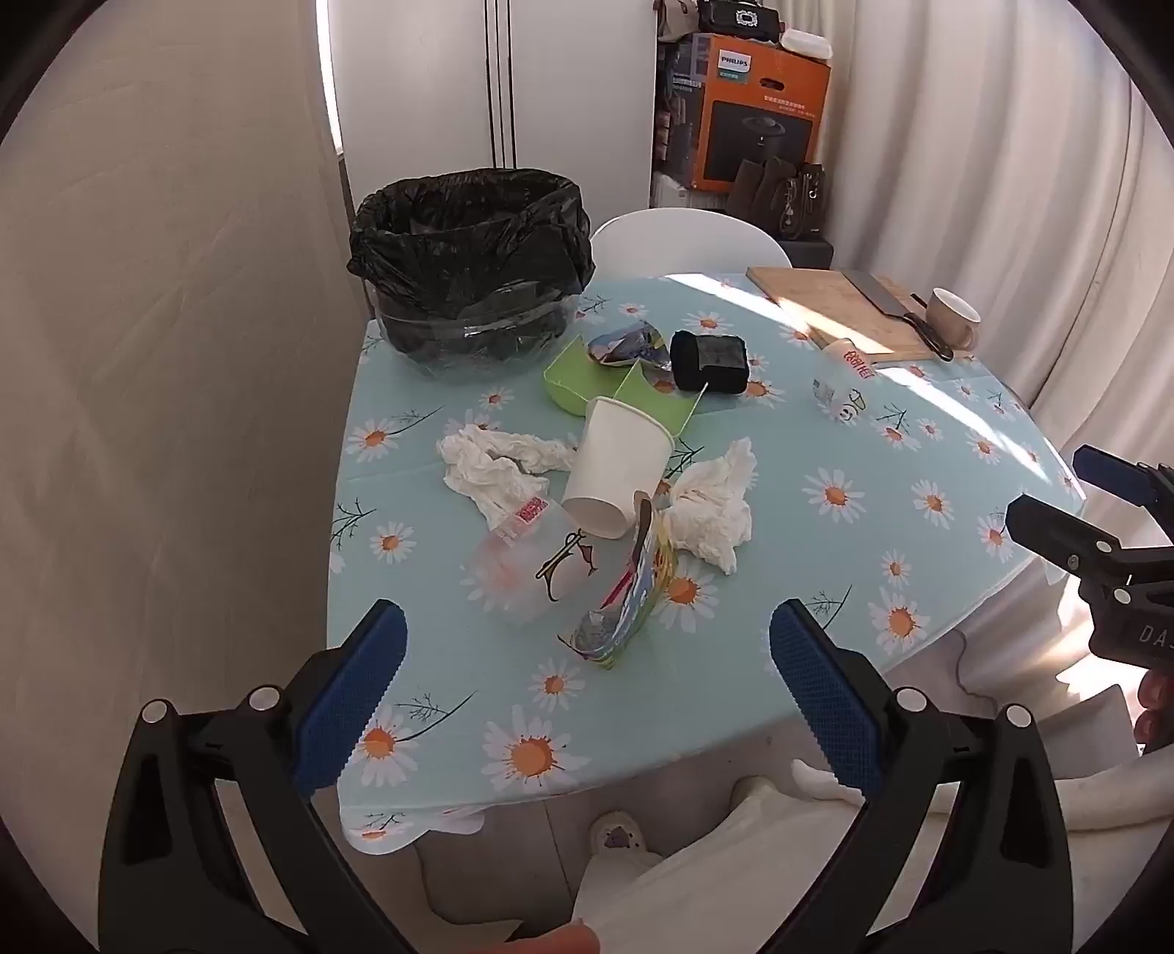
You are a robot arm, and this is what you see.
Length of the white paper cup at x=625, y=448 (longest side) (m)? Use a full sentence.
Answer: The length of the white paper cup at x=625, y=448 is about 0.102 m.
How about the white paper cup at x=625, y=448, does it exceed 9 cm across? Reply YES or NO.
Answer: NO
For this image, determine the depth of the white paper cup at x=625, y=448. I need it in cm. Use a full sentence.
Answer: Looking through the camera, the white paper cup at x=625, y=448 is about 34.1 cm away.
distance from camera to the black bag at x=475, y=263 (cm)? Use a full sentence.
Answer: From where the picture was taken, the black bag at x=475, y=263 is about 34.2 cm away.
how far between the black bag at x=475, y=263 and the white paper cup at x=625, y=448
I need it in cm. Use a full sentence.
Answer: As the crow flies, the black bag at x=475, y=263 to the white paper cup at x=625, y=448 is 20.0 cm.
